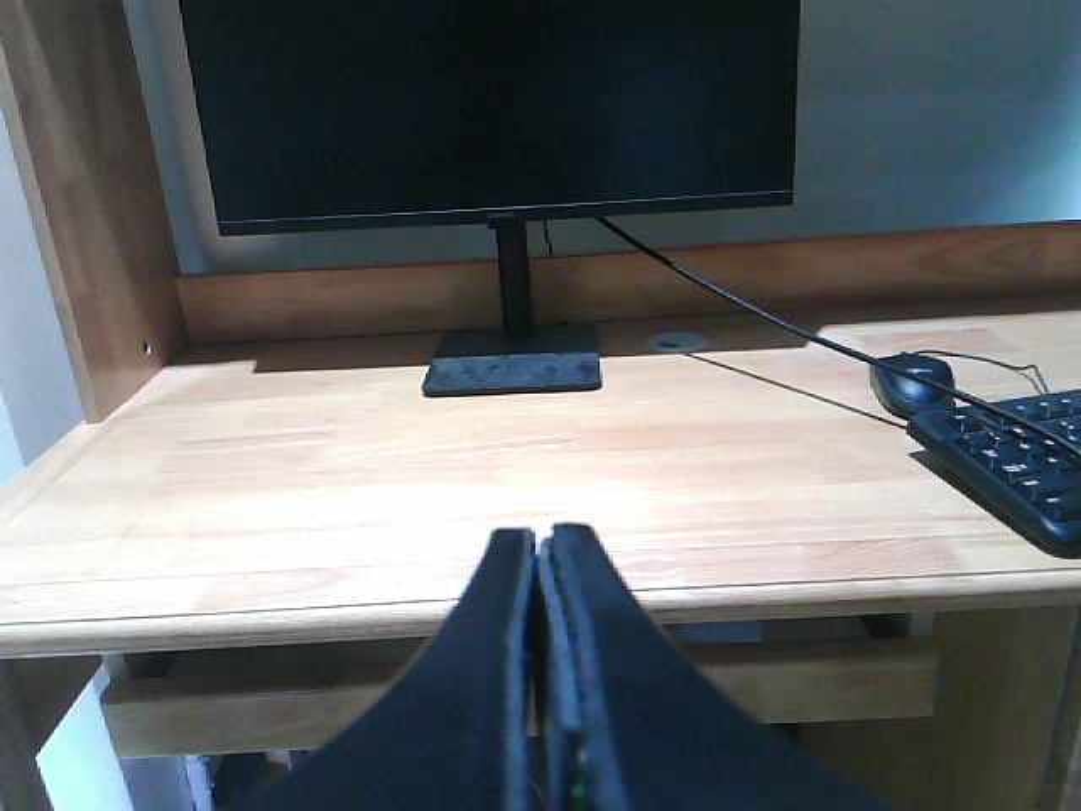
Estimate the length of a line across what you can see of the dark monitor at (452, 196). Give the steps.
Physical size ≈ 53.5 cm
Edge pixels: (215, 196), (791, 196)
Apparent size = 791 - 215 = 576 px
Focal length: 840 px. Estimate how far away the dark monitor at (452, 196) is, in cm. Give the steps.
Depth = focal length × physical size / apparent size = 840 × 53.5 / 576 = 78.0 cm
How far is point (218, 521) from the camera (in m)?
0.610
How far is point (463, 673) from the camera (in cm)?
7.8
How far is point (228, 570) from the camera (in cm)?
54.9
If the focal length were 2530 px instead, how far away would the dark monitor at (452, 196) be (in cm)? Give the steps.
Depth = focal length × physical size / apparent size = 2530 × 53.5 / 576 = 235.0 cm
